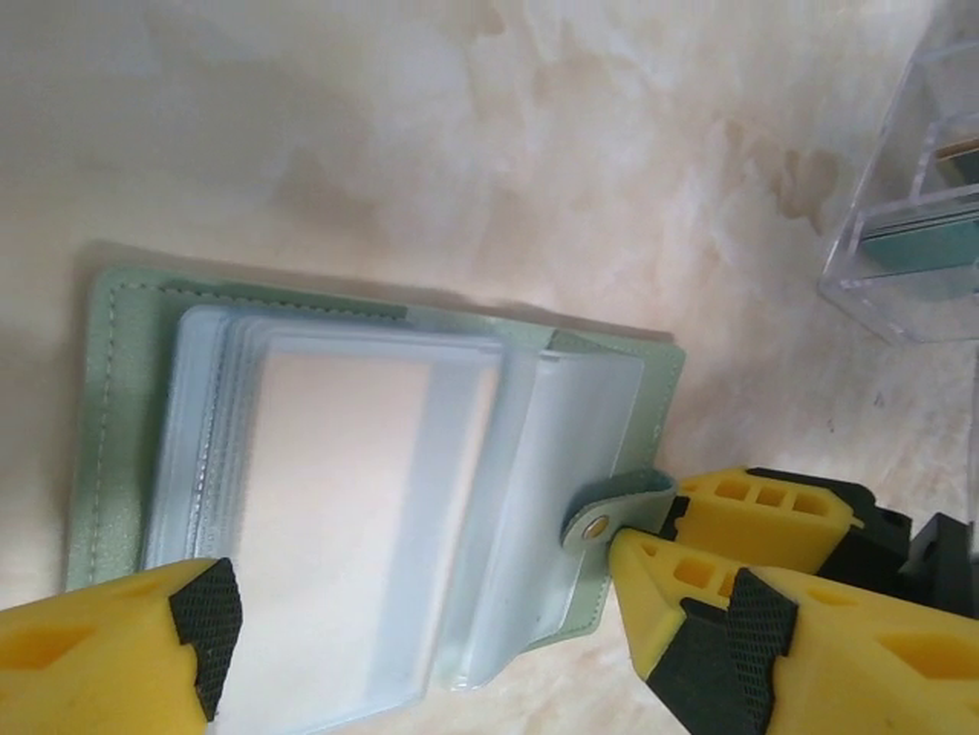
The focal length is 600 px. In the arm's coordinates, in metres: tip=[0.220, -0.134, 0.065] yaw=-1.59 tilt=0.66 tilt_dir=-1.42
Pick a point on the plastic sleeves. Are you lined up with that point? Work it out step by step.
Plastic sleeves: pixel (337, 461)
Going straight down, the gripper lands at: (355, 475)
Error right in the image ≈ -0.004 m
Error up in the image ≈ 0.004 m
Image right, in the arm's axes = (cos(yaw), sin(yaw)) = (cos(-1.59), sin(-1.59)) = (-0.019, -1.000)
Image up, in the arm's axes = (-sin(yaw), cos(yaw)) = (1.000, -0.019)
Move = error right * image right + error up * image up = -0.004 * (-0.019, -1.000) + 0.004 * (1.000, -0.019) = (0.004, 0.004) m
New position = tip + move = (0.220, -0.134) + (0.004, 0.004) = (0.224, -0.130) m
Length of the move = sqrt(0.004^2 + 0.004^2) = 0.006 m
Lined up (within 0.02 m)? 0.006 < 0.02, so yes
